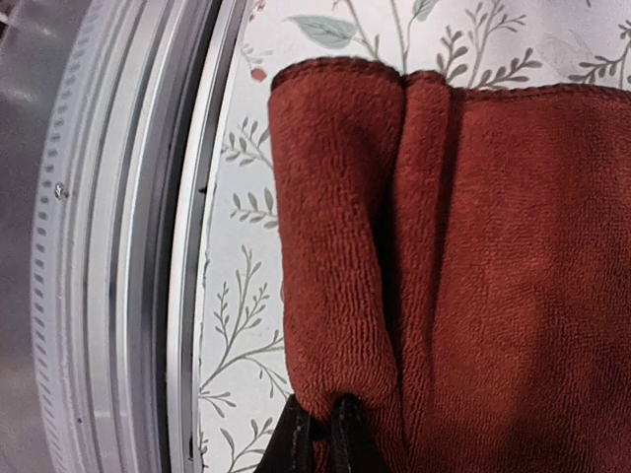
[request] Depth reading at the short roll at column 335, row 246? Reply in plain English.
[reply] Measured from the camera, the short roll at column 335, row 246 is 80 mm away.
[request] Depth reading at pixel column 362, row 78? Reply in plain English.
[reply] Measured from the camera, pixel column 362, row 78 is 82 mm away.
[request] Depth reading at pixel column 461, row 26? Reply in plain English.
[reply] Measured from the camera, pixel column 461, row 26 is 99 mm away.
[request] Depth reading at pixel column 226, row 275? Reply in plain English.
[reply] Measured from the camera, pixel column 226, row 275 is 126 mm away.
[request] Depth reading at pixel column 437, row 92? Reply in plain English.
[reply] Measured from the camera, pixel column 437, row 92 is 86 mm away.
